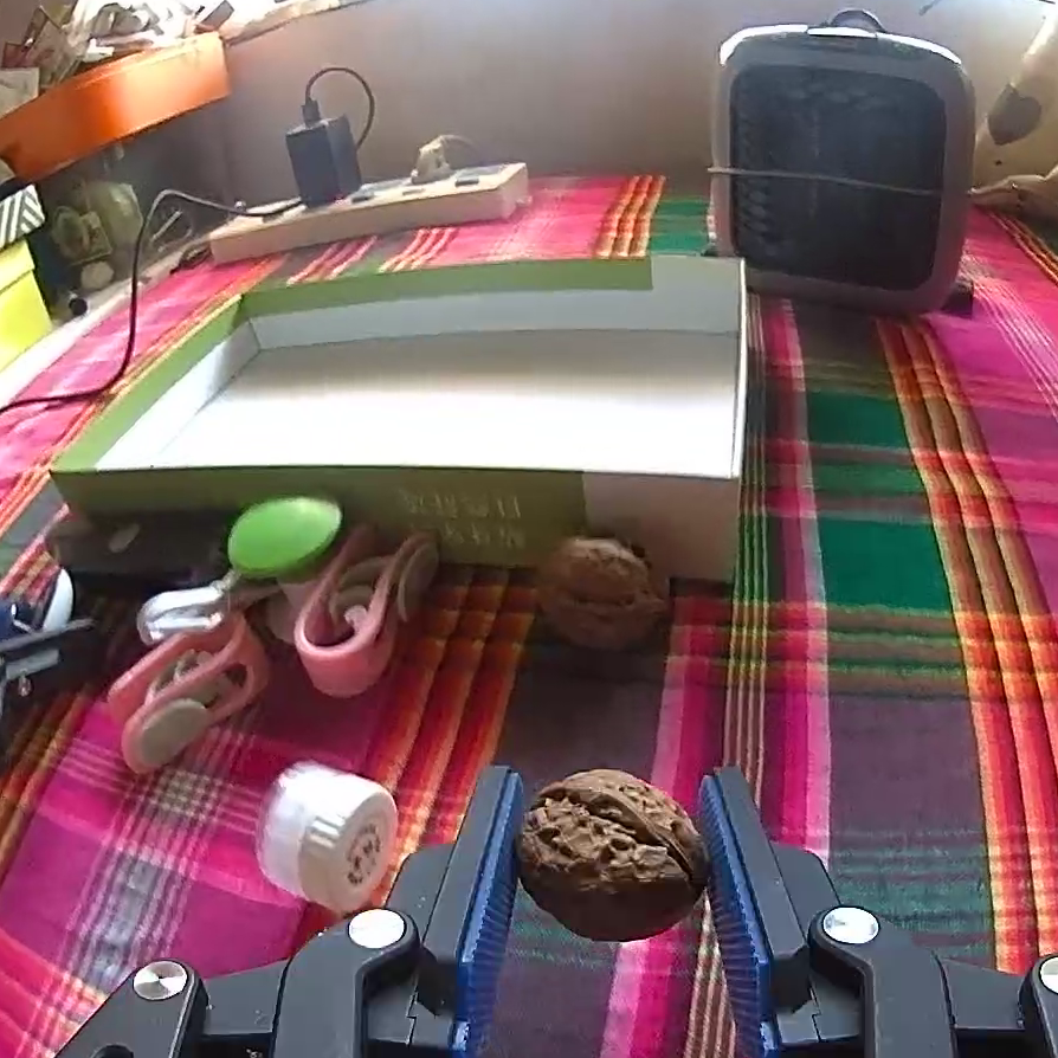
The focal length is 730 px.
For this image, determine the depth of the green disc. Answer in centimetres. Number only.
17.3

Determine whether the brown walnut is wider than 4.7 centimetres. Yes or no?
no

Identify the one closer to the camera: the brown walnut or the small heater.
brown walnut

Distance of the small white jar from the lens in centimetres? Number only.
11.9

